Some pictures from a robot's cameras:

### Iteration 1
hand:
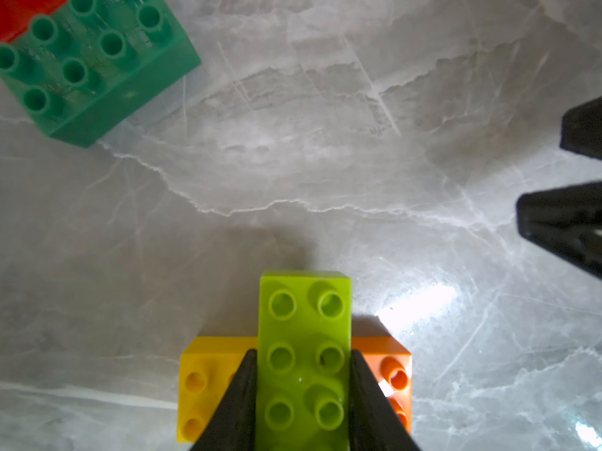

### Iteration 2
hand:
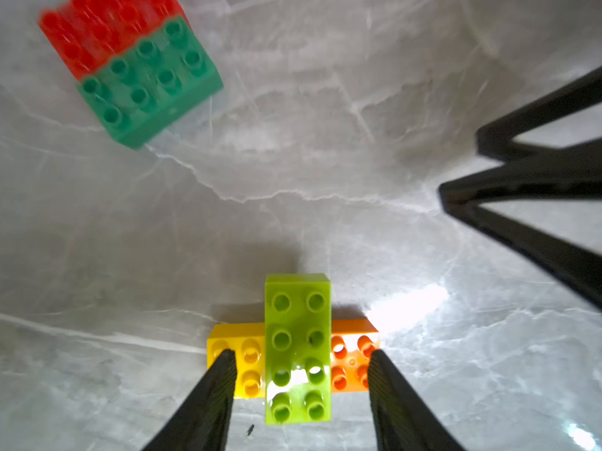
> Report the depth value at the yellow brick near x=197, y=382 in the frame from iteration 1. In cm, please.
Close to 10.3 centimetres.
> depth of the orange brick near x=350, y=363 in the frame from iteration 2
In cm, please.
14.3 centimetres, roughly.
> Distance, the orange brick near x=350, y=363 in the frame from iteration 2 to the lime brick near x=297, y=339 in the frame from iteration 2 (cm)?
Around 4.4 centimetres.
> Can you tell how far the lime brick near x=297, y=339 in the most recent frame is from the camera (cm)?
The depth is 11.9 centimetres.
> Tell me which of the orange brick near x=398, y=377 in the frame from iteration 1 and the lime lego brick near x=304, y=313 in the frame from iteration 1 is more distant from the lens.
It would be the orange brick.
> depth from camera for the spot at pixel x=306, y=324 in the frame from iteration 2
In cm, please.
The camera is 12.0 centimetres from the spot at pixel x=306, y=324 in the frame from iteration 2.
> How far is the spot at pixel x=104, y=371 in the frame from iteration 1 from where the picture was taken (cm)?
11.8 centimetres, roughly.
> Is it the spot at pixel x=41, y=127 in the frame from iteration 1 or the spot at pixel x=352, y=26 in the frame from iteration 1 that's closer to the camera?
Should be the spot at pixel x=41, y=127 in the frame from iteration 1.
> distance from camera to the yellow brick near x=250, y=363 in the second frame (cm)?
Approximately 13.5 centimetres.
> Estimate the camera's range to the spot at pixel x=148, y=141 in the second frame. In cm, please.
Estimated at 14.8 centimetres.
